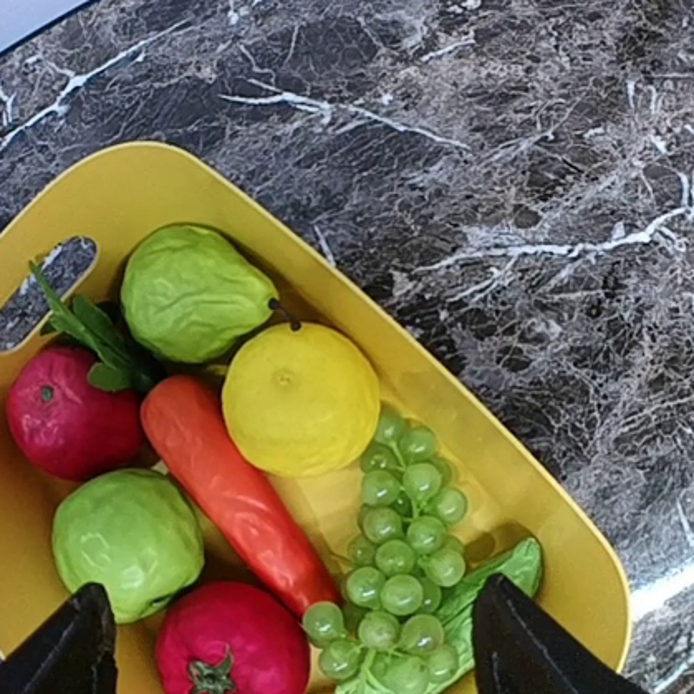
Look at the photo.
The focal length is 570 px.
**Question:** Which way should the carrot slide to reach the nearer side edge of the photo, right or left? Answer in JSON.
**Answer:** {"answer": "left"}

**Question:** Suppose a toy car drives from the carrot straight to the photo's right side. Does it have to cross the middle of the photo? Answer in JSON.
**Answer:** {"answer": "yes"}

